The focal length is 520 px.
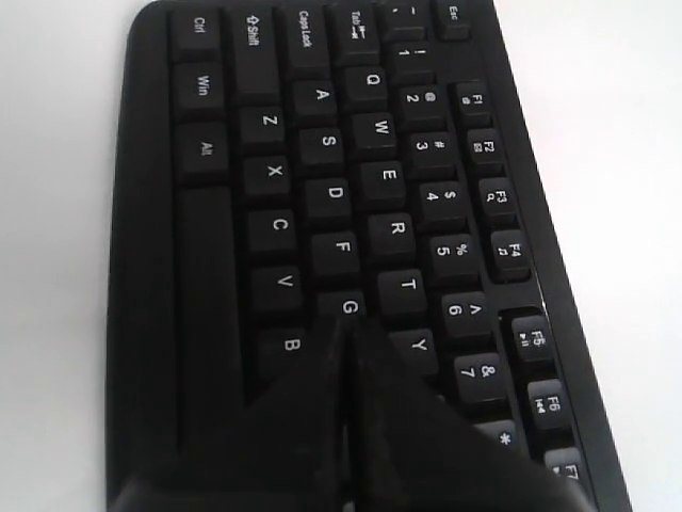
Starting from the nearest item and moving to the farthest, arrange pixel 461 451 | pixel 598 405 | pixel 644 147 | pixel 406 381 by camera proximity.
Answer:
pixel 461 451 < pixel 406 381 < pixel 598 405 < pixel 644 147

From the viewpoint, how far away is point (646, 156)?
0.217 metres

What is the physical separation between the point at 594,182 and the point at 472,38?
7.4cm

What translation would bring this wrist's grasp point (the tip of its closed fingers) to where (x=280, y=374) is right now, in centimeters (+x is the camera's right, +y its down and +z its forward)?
(-1.9, 0.6, 3.0)

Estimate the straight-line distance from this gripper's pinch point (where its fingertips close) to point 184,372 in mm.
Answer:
55

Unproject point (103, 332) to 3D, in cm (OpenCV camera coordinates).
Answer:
(-7.4, 3.1, 16.6)

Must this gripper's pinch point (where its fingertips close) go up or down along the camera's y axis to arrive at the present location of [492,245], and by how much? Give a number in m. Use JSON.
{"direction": "up", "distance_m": 0.030}

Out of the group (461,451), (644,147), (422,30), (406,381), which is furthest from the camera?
(644,147)

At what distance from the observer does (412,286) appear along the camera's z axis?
0.163 meters

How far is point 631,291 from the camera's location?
0.644ft

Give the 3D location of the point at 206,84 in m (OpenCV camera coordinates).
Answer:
(-0.046, -0.051, 0.180)

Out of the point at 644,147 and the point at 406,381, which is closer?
the point at 406,381

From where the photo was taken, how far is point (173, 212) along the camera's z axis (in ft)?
0.549

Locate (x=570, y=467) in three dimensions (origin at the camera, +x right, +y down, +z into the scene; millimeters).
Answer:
(65, 66, 150)

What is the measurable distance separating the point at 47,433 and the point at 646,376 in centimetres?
19.6

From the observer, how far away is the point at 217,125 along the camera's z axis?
17.5 centimetres

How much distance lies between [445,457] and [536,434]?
10.6 centimetres

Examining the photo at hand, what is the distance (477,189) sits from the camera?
17.6 centimetres

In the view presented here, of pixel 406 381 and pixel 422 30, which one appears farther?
pixel 422 30

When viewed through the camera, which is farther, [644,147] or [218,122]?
[644,147]

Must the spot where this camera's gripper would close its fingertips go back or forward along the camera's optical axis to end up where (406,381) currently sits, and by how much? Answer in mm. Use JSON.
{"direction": "back", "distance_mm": 34}

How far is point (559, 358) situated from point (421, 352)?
44 millimetres

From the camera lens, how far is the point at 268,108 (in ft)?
0.587

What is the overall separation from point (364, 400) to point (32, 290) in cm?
13.2

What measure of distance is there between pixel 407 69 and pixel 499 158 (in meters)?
0.046

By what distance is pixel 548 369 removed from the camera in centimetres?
16.0

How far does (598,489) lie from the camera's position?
15.2 cm
